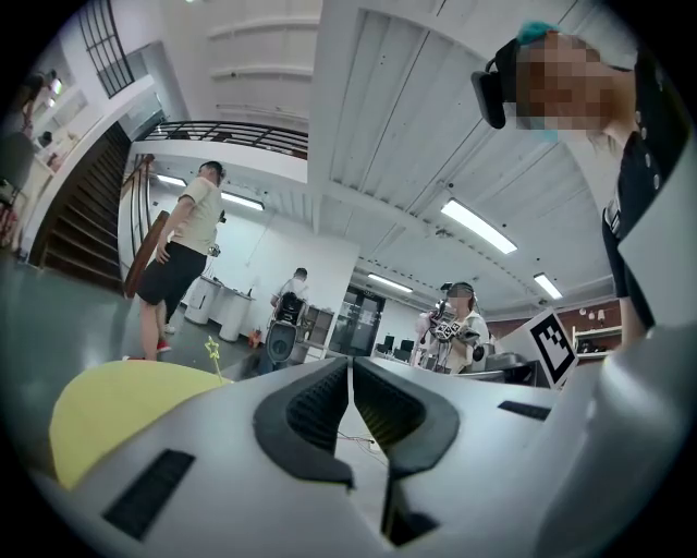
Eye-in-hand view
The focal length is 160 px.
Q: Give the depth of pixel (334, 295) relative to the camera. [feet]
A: Looks like 9.6 ft.
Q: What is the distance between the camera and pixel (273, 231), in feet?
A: 9.7 ft or so.
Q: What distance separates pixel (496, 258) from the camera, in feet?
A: About 7.3 ft.
